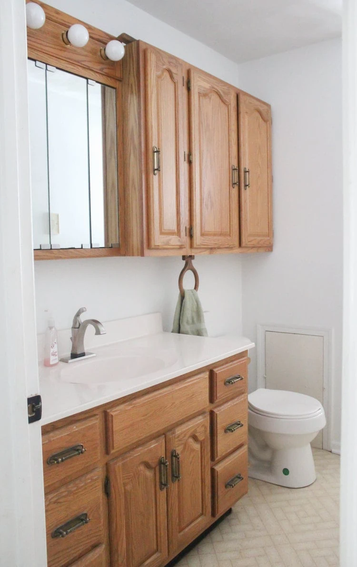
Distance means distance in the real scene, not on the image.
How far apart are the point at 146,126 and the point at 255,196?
103 centimetres

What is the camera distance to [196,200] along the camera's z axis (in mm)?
2248

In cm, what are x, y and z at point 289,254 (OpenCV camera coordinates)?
(72, -19, 300)

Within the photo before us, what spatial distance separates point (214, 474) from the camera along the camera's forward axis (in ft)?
6.42

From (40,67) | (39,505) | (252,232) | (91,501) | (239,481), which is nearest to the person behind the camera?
(39,505)

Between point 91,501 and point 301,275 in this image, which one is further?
point 301,275

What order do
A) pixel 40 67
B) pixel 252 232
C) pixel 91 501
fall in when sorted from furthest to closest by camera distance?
1. pixel 252 232
2. pixel 40 67
3. pixel 91 501

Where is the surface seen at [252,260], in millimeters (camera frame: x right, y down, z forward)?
(501, -157, 3168)

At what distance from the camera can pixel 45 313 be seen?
187cm

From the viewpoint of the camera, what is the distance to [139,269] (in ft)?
7.76

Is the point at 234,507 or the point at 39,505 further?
the point at 234,507

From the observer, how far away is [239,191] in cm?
261

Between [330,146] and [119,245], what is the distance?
1.55m

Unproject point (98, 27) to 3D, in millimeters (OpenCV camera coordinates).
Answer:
(-359, -1151, 2090)

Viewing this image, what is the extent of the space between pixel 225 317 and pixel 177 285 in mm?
580

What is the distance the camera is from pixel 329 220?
283 cm

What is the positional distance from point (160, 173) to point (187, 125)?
13.3 inches

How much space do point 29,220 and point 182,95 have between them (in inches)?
53.6

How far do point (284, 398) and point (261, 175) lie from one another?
1.33 meters

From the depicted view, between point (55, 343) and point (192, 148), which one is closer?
point (55, 343)

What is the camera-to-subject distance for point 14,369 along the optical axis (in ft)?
3.34

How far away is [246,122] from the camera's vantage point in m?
2.64

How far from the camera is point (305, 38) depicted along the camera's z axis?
2.71 m
